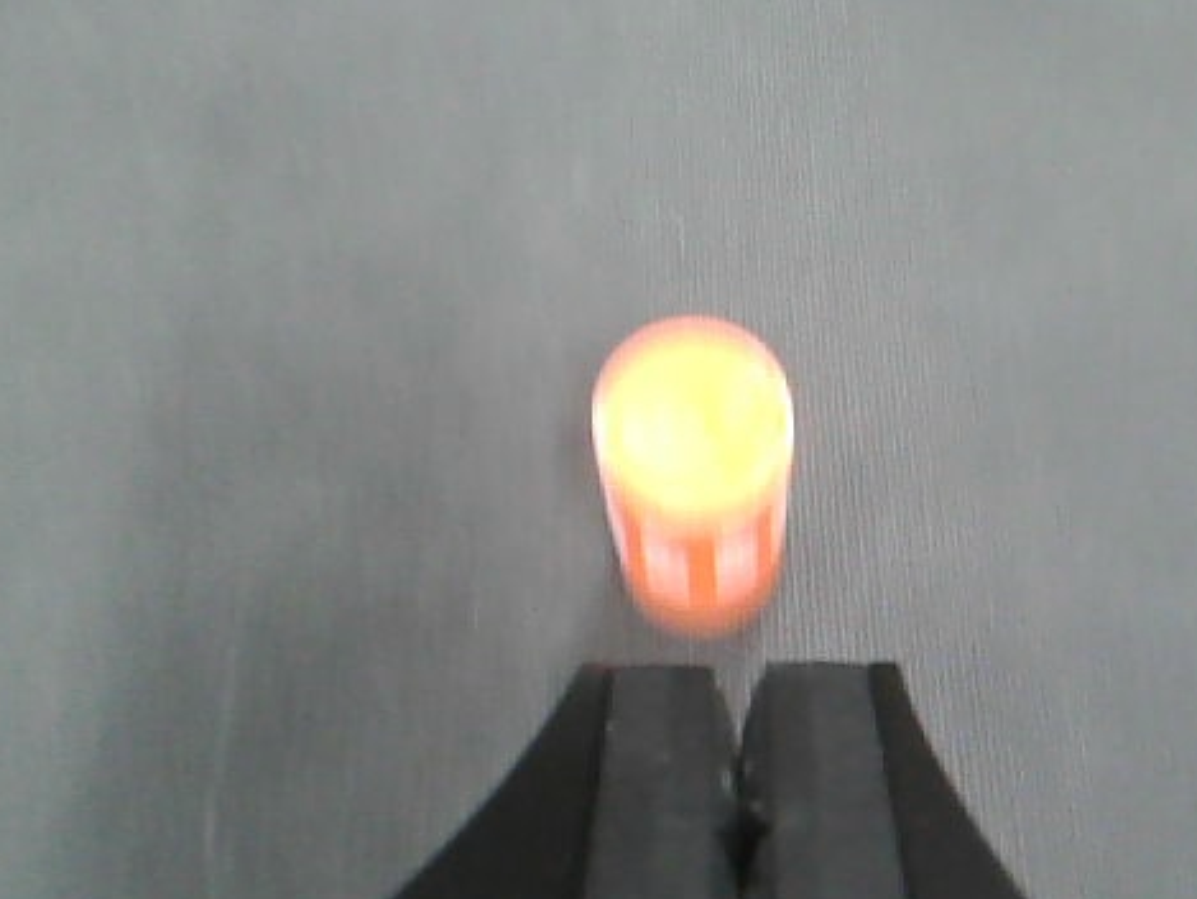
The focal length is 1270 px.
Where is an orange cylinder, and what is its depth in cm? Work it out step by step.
Location: (690, 471)
Opposite edges: (601, 475), (789, 475)
Apparent size = 789 − 601 = 188 px
Real size ≈ 4.1 cm
Depth = focal length × real size / apparent size = 1270 × 4.1 / 188 = 27.7 cm
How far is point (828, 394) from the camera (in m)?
0.369
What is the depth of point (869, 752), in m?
0.101
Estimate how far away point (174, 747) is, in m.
0.331
